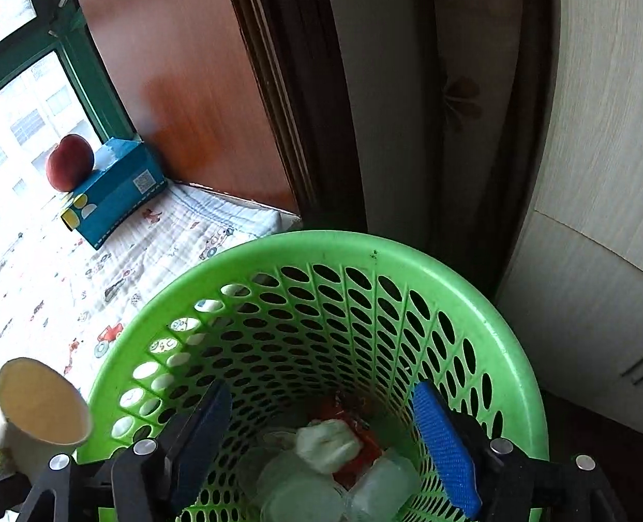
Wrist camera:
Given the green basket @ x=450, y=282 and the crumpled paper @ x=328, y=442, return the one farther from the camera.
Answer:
the crumpled paper
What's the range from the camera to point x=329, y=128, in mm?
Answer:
about 278 millimeters
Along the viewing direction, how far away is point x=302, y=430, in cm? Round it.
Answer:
about 28 centimeters
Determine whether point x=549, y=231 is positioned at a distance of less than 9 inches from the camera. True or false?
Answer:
false
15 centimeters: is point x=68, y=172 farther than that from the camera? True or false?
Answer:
true
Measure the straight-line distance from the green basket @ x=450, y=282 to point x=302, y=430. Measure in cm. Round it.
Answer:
about 21 centimeters
